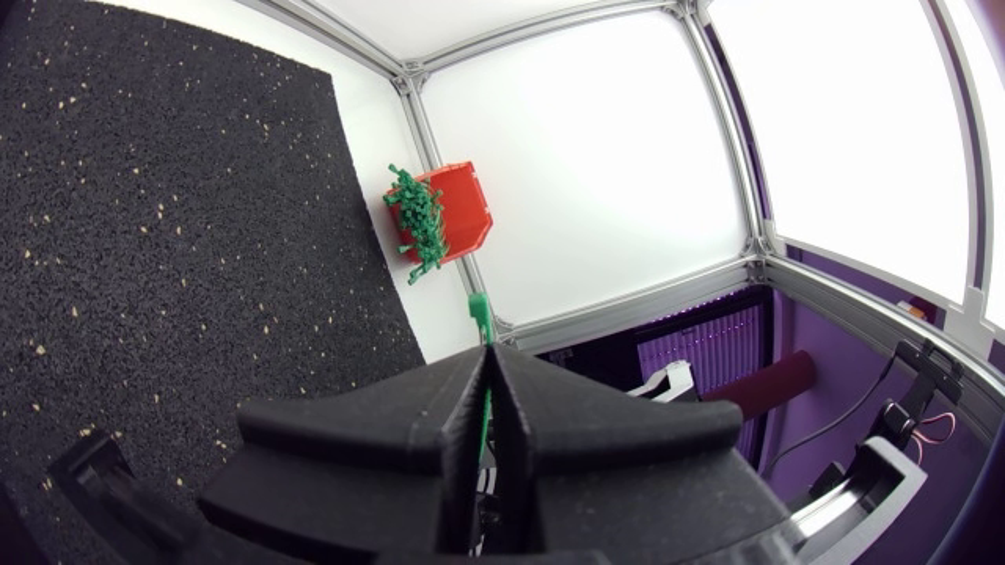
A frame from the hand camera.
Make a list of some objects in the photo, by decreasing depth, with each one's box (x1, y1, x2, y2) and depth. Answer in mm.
red plastic bin: [399, 162, 493, 264], 726 mm
green plastic piece: [383, 165, 449, 286], 455 mm

